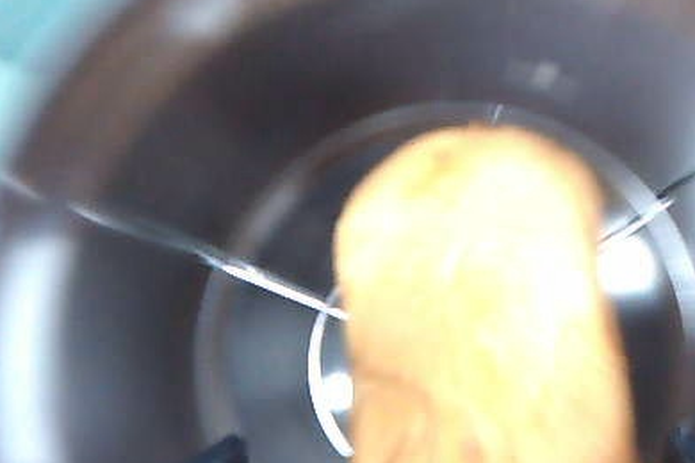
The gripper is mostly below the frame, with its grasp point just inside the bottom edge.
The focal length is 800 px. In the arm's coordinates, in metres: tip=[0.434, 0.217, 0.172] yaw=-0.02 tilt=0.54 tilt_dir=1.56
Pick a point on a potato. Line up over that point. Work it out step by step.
Potato: pixel (485, 378)
Going straight down, the gripper lands at: (460, 459)
Offset right in the picture: about 0.004 m
Offset up in the picture: about 0.013 m
Picture right, in the arm's axes = (cos(yaw), sin(yaw)) = (cos(-0.02), sin(-0.02)) = (1.000, -0.020)
Picture up, in the arm's axes = (-sin(yaw), cos(yaw)) = (0.020, 1.000)
Move = offset right * picture right + offset up * picture up = 0.004 * (1.000, -0.020) + 0.013 * (0.020, 1.000) = (0.004, 0.013) m
Target = tip + move = (0.434, 0.217) + (0.004, 0.013) = (0.438, 0.230) m
Distance to move = sqrt(0.004^2 + 0.013^2) = 0.014 m
Lined up to begin with (within 0.02 m)? 0.014 < 0.02, so yes
